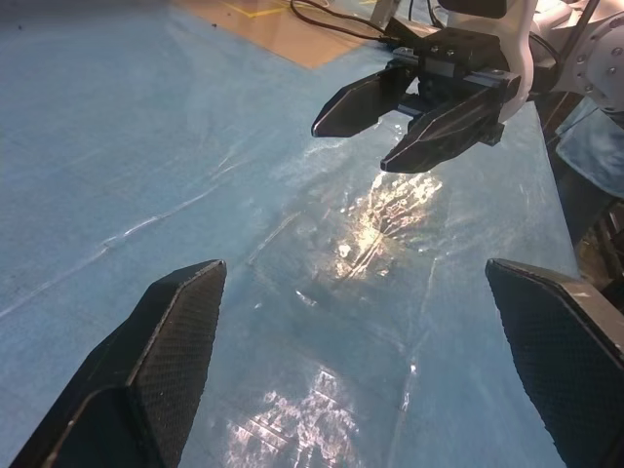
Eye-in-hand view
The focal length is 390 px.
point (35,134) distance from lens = 29 cm
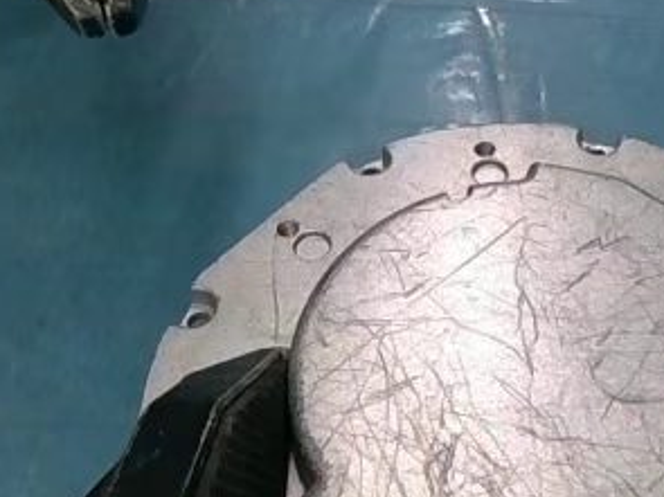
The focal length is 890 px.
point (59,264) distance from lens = 19 cm
